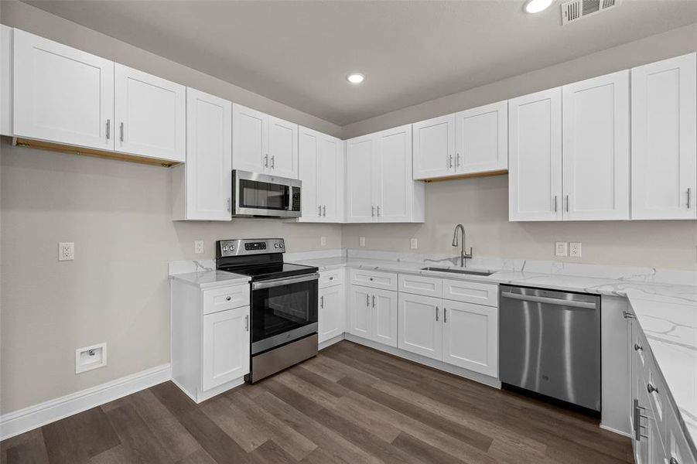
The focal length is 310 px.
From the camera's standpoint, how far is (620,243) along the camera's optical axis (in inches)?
95.4

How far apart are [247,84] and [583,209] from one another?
3.15 meters

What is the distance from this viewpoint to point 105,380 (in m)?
2.34

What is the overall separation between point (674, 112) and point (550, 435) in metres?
2.19

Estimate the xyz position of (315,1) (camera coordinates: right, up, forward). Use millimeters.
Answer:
(-208, 1443, 1966)

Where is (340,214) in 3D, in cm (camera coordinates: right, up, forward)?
(-9, 21, 386)

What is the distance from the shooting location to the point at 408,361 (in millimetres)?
3062

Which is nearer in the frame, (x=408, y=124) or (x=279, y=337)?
(x=279, y=337)

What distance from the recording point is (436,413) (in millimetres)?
2207

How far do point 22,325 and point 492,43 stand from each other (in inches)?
150

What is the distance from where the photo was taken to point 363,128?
422 centimetres

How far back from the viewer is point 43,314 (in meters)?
2.08

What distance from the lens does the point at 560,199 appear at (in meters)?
2.42

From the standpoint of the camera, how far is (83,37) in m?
2.24

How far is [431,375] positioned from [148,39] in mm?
3553

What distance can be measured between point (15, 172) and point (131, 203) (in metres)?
0.65

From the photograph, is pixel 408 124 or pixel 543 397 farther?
pixel 408 124

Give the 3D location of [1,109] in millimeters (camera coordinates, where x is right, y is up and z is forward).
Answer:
(-1861, 657, 1685)

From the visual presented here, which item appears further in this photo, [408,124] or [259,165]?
[408,124]

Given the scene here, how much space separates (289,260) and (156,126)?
6.32ft

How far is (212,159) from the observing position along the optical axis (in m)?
2.62
